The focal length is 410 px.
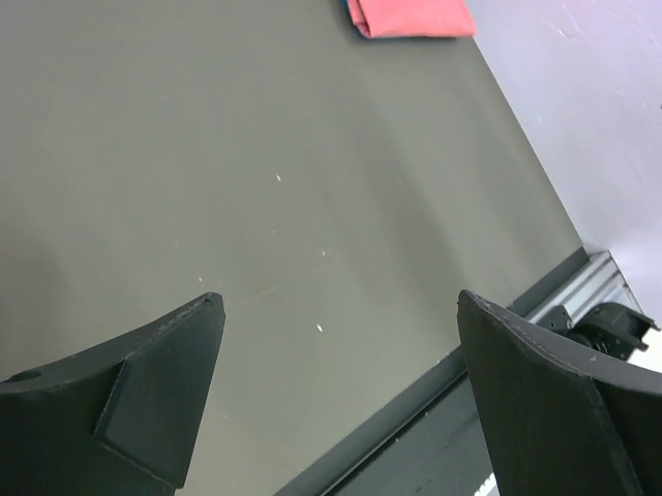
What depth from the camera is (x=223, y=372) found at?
1.336 feet

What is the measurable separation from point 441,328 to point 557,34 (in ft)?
1.847

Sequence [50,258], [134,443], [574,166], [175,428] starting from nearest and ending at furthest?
[134,443] → [175,428] → [50,258] → [574,166]

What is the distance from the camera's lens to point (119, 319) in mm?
377

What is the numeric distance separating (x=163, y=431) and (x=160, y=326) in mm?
26

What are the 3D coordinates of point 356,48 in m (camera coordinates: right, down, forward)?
(0.031, -0.309, 0.618)

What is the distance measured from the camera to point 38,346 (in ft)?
1.128

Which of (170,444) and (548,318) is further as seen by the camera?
(548,318)

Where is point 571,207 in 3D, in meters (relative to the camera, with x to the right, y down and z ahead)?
(0.471, -0.083, 0.802)

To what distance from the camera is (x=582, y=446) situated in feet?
0.235

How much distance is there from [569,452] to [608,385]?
0.64 inches

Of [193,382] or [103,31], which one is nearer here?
[193,382]

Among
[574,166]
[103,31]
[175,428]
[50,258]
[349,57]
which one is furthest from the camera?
[574,166]

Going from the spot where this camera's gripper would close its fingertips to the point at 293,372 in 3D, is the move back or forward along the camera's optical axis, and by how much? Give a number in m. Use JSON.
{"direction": "forward", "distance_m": 0.290}

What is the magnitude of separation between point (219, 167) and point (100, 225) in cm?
14.0

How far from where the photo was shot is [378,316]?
0.508 m

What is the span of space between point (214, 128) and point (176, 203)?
0.106m

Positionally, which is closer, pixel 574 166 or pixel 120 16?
pixel 120 16

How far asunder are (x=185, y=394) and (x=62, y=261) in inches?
13.05

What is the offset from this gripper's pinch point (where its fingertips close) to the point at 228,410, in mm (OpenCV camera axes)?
(-108, 142, 250)

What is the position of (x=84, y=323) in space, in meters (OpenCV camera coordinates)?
(-0.229, 0.068, 0.364)

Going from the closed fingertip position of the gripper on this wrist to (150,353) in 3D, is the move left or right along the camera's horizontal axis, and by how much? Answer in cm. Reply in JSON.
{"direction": "left", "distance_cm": 4.4}

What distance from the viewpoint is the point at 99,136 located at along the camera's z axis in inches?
16.27

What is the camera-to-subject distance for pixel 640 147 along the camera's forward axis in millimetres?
675

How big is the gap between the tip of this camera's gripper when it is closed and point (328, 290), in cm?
33.8

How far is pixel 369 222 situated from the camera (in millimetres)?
541

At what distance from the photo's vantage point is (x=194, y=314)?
0.394 ft
